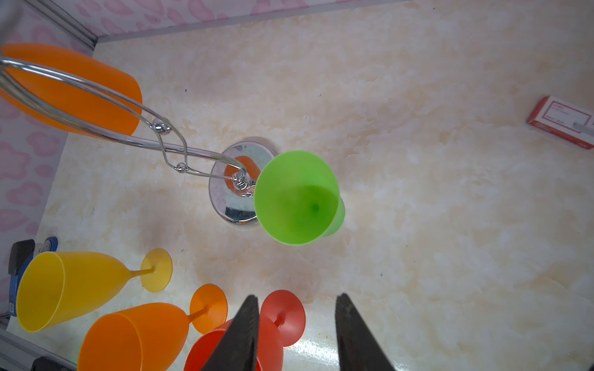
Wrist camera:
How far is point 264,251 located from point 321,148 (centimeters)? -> 19.3 cm
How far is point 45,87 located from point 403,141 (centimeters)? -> 42.5 cm
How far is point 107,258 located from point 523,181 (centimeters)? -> 59.9 cm
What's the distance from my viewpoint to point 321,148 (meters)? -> 0.378 m
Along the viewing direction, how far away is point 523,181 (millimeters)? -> 297 mm
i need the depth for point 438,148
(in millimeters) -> 331 mm
